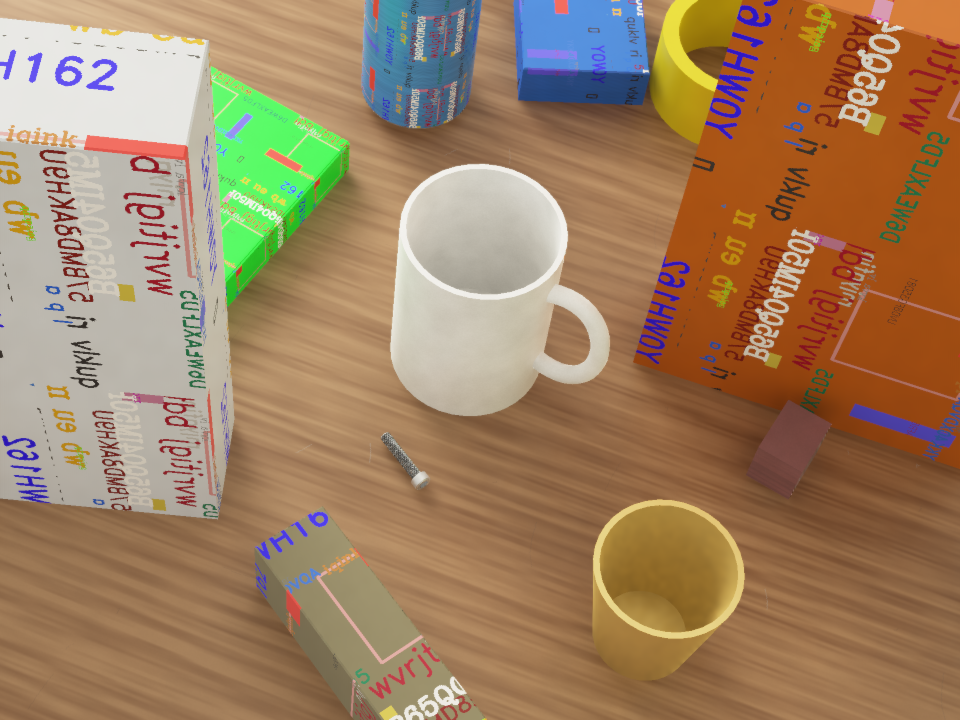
Tell me the distance between the camera and the cup at (x=661, y=586).
Answer:
Around 865 millimetres.
Could you tell me how far apart the box at (x=581, y=51) and the block at (x=788, y=449) really are?
Answer:
~287 millimetres
Give the depth of the box at (x=581, y=51) relative to the camera.
Answer:
1030 millimetres, roughly.
How far is the block at (x=788, y=449) from me, looking through this camera?
Answer:
The block at (x=788, y=449) sits about 893 millimetres away.
Please tell me the depth of pixel (x=237, y=352) as seen from the camera.
Answer:
About 931 millimetres.
Depth of pixel (x=312, y=106) minus depth of pixel (x=915, y=313)?
Answer:
About 190 millimetres further away.
Is the mug at (x=485, y=255) nearer than 2000 millimetres to the camera or not?
Answer:
yep
